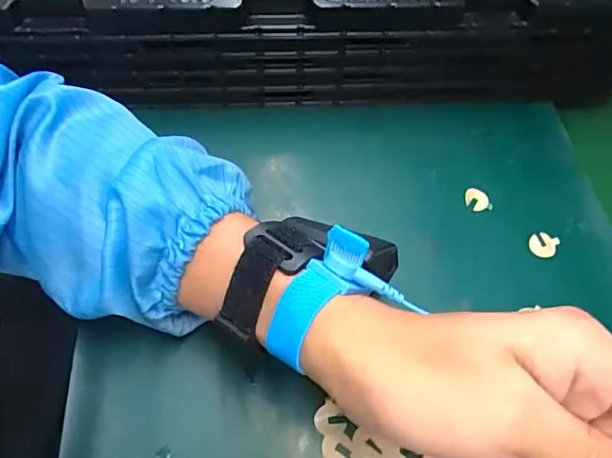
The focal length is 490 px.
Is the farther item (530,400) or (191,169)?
(191,169)

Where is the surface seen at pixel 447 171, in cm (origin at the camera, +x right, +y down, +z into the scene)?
(10.5, -4.3, 36.8)

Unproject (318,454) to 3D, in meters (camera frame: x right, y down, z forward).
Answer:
(0.007, 0.122, 0.265)

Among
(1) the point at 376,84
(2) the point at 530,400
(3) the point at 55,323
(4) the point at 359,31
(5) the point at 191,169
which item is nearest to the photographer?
(2) the point at 530,400

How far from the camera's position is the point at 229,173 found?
0.913 feet

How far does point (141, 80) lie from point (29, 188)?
0.440 ft

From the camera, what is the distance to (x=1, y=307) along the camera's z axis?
421 mm

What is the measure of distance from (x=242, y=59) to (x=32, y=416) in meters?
0.337

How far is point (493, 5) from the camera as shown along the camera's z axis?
350mm

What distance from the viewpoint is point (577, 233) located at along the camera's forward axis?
345 mm

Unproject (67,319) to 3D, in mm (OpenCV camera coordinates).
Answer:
(-213, 81, 438)

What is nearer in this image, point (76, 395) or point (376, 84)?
point (76, 395)

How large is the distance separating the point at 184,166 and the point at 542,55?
290mm

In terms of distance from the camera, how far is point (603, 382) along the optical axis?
0.578 feet

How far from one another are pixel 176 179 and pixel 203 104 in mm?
154

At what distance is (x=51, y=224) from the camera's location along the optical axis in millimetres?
266

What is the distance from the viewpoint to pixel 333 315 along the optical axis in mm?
212

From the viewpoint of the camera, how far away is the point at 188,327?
0.927 feet

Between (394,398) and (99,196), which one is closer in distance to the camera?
(394,398)

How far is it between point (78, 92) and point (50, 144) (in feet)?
0.125

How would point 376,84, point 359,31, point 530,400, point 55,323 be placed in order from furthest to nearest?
1. point 55,323
2. point 376,84
3. point 359,31
4. point 530,400

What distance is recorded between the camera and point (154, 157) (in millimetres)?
253

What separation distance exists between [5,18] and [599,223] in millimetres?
427
